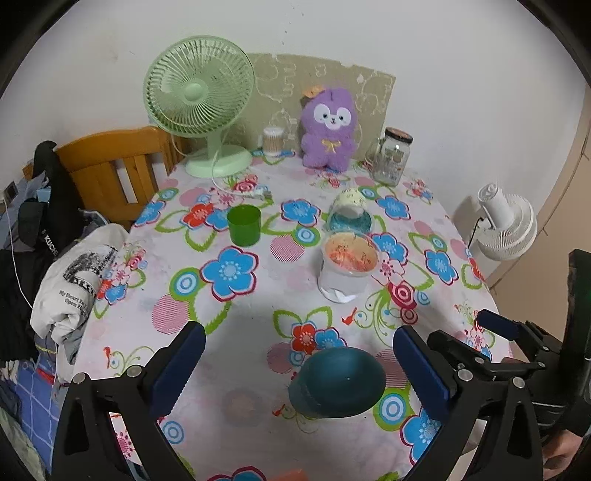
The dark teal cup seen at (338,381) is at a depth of 5 in.
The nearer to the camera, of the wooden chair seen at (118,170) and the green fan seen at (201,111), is the green fan.
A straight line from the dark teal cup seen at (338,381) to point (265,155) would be 23 in long.
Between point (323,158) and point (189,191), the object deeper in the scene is point (323,158).
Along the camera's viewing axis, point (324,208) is 17 in out.
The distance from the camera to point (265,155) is 22 in.
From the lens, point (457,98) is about 17 in away.
